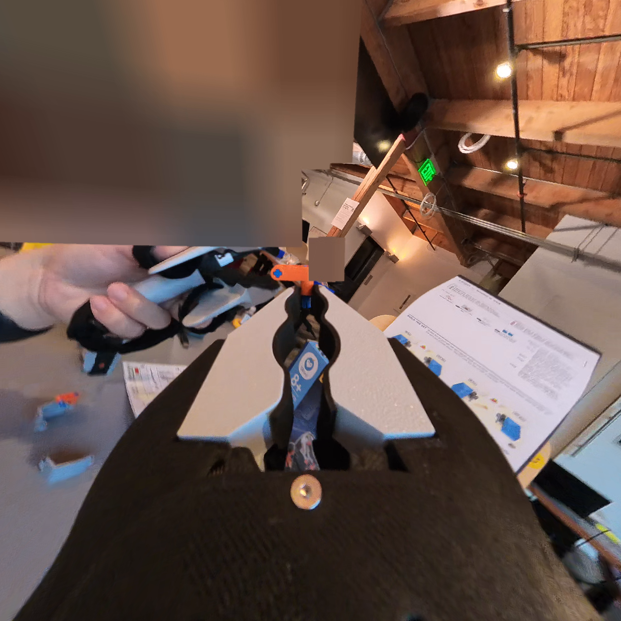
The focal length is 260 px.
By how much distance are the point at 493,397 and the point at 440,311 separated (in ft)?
0.574

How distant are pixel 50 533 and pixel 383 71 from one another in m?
4.011

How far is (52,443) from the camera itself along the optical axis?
1.030 ft

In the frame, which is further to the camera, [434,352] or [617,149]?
[617,149]

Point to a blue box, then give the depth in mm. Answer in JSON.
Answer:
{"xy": [307, 366], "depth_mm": 451}

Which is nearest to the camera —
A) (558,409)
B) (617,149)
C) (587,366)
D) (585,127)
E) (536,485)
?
(558,409)

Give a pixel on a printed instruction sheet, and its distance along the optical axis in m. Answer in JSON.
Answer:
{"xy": [487, 369], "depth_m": 0.442}

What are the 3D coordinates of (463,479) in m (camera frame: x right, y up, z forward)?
(0.033, -0.036, 0.055)

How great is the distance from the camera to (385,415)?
6.9 centimetres

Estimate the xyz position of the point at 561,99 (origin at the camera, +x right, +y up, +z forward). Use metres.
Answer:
(2.357, 1.984, 2.445)

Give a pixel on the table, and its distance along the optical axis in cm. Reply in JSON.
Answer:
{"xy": [33, 504], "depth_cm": 26.3}

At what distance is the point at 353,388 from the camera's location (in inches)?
2.99

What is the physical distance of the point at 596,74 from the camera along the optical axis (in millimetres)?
2119

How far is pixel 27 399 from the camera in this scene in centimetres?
33.8

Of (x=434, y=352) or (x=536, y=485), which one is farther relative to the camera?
(x=536, y=485)

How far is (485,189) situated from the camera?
3899 millimetres

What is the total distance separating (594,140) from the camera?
228.7 cm

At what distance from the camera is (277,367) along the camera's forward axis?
83 millimetres

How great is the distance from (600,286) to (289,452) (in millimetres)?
4786

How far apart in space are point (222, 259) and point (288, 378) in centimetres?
16.2
